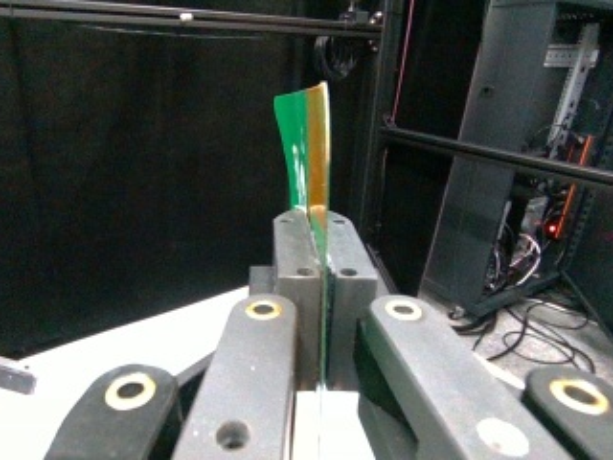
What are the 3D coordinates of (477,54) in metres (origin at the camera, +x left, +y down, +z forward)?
(-0.497, -0.511, 1.251)

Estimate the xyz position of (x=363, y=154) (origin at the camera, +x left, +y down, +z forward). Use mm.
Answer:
(-191, -260, 1453)

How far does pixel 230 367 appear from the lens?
2.31 inches

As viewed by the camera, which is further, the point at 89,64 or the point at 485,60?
the point at 485,60

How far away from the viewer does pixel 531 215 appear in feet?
5.850

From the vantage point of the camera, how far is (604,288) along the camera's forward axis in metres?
1.595

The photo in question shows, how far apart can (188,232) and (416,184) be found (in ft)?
2.508

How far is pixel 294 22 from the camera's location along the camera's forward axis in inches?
43.79

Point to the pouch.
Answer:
(307, 160)

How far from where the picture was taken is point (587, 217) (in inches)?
70.53

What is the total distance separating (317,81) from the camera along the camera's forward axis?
1.380m

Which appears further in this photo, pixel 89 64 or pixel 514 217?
pixel 514 217

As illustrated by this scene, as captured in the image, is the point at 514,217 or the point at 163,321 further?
the point at 514,217

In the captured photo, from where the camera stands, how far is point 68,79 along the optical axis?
0.931 metres

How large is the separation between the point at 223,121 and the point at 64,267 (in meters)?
0.602

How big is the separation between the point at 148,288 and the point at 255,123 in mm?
607

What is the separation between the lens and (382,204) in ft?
5.058

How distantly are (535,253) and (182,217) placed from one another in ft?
4.730
